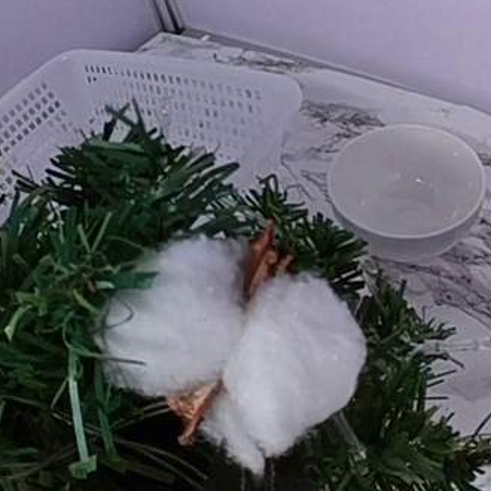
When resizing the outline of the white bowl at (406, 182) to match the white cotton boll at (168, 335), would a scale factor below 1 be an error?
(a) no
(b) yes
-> a
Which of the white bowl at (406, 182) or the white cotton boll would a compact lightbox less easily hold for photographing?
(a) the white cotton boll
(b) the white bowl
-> b
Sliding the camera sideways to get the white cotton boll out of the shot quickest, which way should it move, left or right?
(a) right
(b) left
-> a
